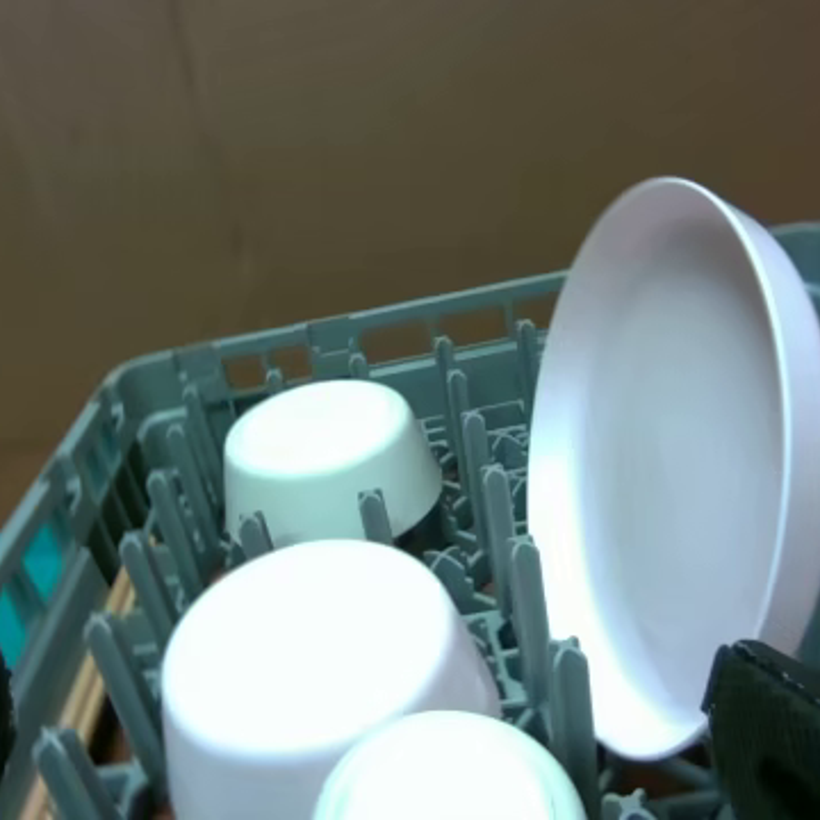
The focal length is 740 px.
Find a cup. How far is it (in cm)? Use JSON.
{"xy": [433, 773], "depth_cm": 15.3}
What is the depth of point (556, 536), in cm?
32.0
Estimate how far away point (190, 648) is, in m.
0.245
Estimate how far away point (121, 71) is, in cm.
53.1
